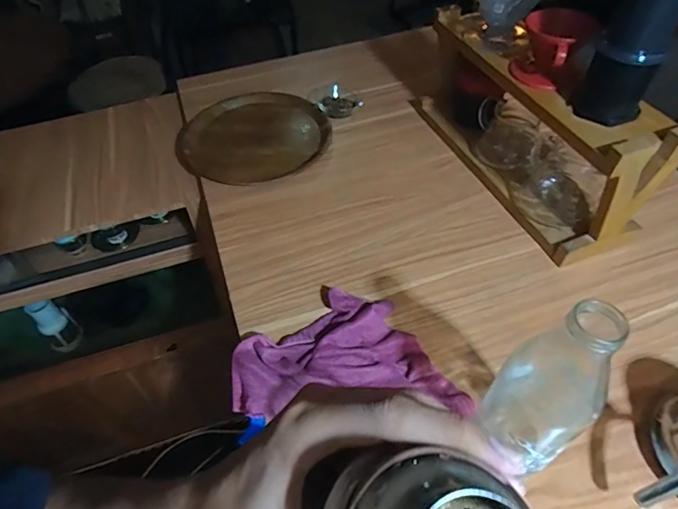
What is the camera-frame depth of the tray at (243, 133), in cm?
95.8
